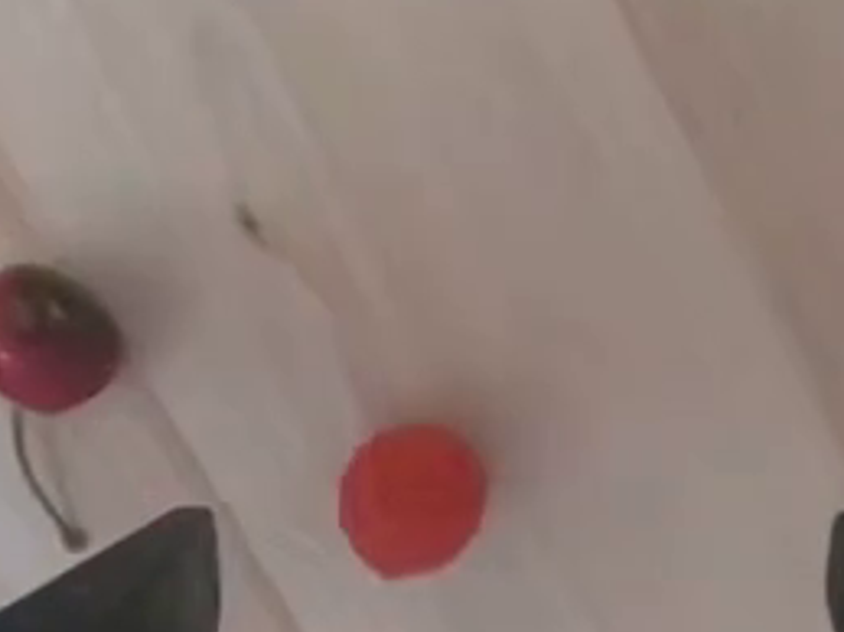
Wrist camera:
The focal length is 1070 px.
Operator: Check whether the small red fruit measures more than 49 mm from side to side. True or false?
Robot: False
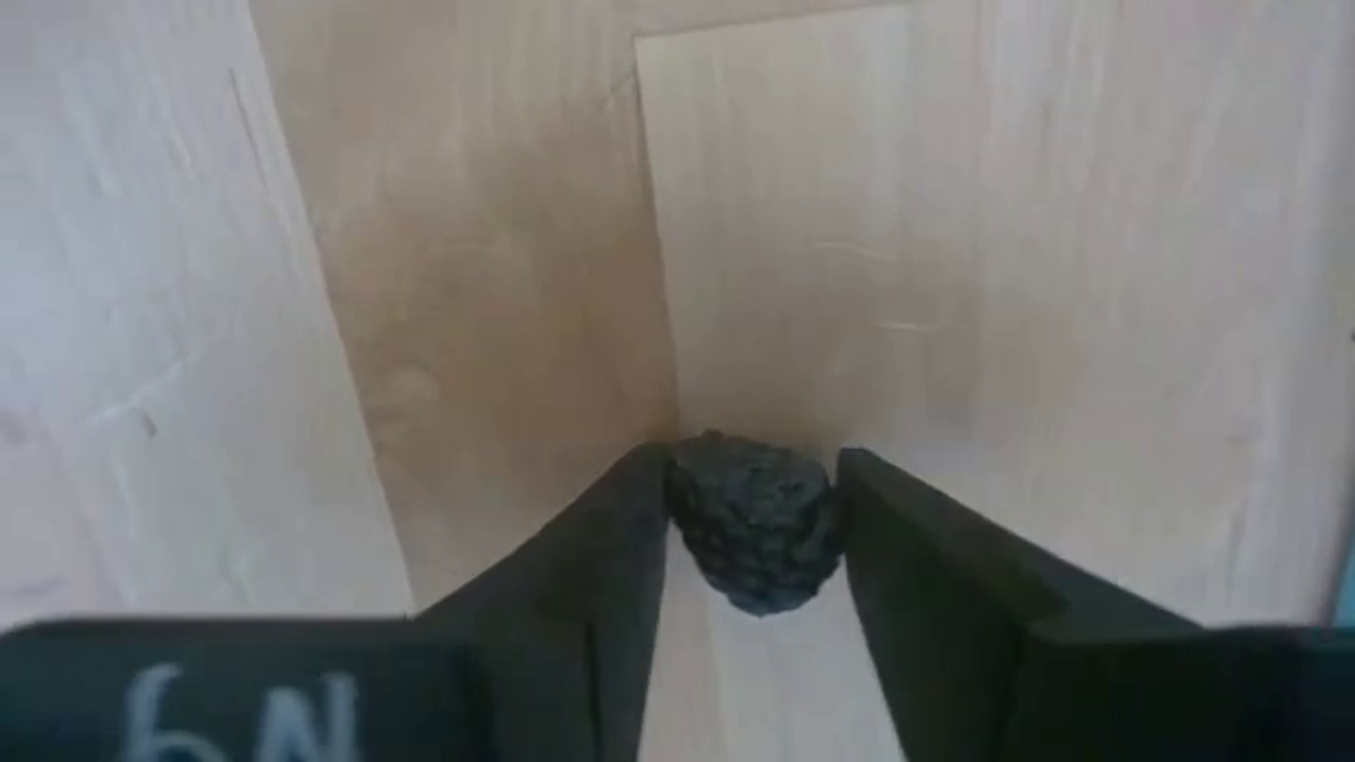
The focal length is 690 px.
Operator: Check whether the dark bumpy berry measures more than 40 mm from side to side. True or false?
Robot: False
